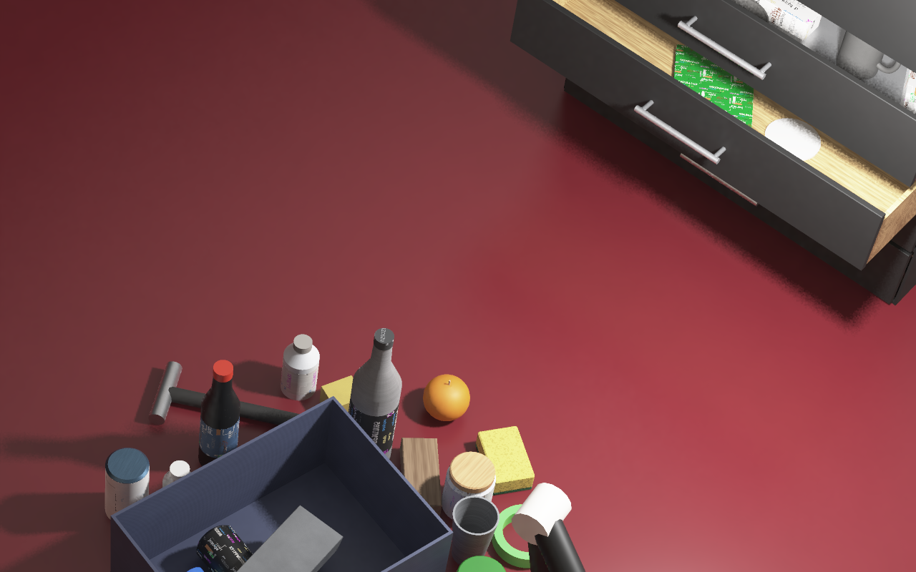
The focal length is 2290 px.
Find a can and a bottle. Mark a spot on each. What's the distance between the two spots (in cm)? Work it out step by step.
Can: at (125, 479), depth ≈ 342.1 cm
Bottle: at (377, 392), depth ≈ 348.1 cm
Difference in the image plane ≈ 39.5 cm
Depth difference = 348.1 - 342.1 = 6.0 cm
Total distance = √(difference in the image plane² + depth difference²) = √(39.5² + 6.0²) = 40.0 cm
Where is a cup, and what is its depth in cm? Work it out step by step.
Pixel: (473, 527)
Edges: (474, 555), (476, 496)
Apparent size = √((476 - 474)² + (555 - 496)²) = 59 px
Physical size ≈ 9.0 cm
Distance from the camera = focal length · physical size / apparent size = 2290 · 9.0 / 59 = 349.3 cm
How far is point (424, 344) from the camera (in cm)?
381.0
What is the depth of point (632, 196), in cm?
408.5
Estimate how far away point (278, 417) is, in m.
3.650
